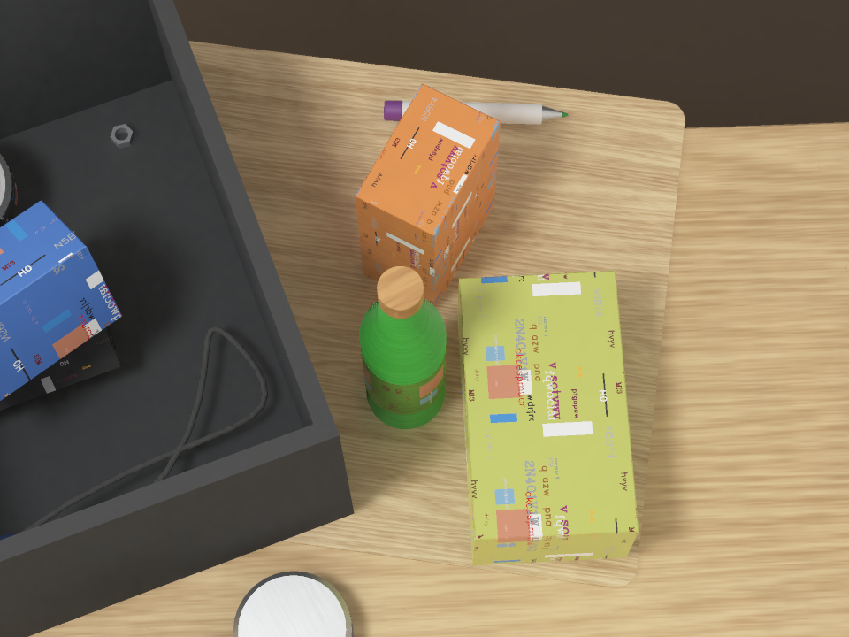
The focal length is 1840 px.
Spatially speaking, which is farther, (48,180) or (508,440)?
(48,180)

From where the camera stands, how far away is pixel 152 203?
4.751 feet

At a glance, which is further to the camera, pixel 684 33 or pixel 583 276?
pixel 684 33

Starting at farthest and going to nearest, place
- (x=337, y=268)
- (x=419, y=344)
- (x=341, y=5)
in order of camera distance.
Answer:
(x=341, y=5), (x=337, y=268), (x=419, y=344)

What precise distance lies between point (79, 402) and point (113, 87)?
25.5 centimetres

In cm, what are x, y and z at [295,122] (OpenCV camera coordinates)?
(-10.3, -15.7, 147.4)

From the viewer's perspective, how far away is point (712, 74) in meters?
2.151

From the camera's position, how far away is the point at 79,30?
1.362 metres

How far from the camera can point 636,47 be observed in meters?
2.078

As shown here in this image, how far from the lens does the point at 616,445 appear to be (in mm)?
1291

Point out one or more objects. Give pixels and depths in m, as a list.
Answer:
- bottle [403, 352]: 1.240 m
- box [429, 191]: 1.283 m

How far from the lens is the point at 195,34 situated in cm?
201.2

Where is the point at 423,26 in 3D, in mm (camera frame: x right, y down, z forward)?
(-1, -320, 2012)

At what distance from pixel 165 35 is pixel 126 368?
27.8 cm

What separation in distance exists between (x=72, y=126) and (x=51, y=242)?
24.4 centimetres

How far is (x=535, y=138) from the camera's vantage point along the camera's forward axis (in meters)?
1.468

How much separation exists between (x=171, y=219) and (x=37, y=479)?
228mm

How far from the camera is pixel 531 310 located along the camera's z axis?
1324mm
